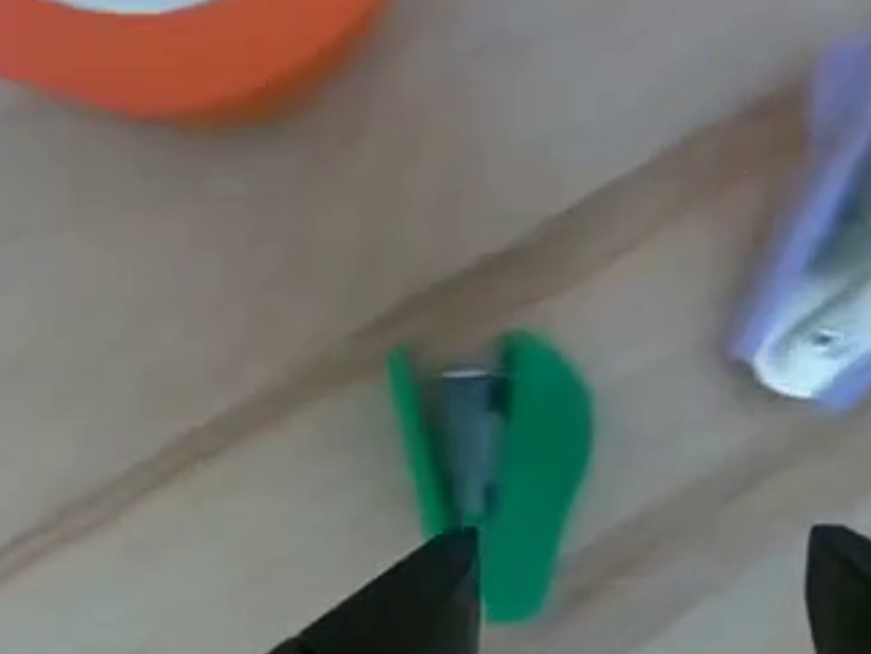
To swap the lilac staple remover at (834,327) and the small green staple remover at (489,459), which way should someone at the camera slide the small green staple remover at (489,459), left or right? Format: JSON

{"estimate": "right"}

If pixel rows were numbered from the bottom of the photo upward, which of the small green staple remover at (489,459) or the lilac staple remover at (834,327) would sit on a higher-numbered row? Format: JSON

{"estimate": "the lilac staple remover"}

In a horizontally flipped, selfie-style version of this photo, is the lilac staple remover at (834,327) on the left or right? Format: JSON

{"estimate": "left"}

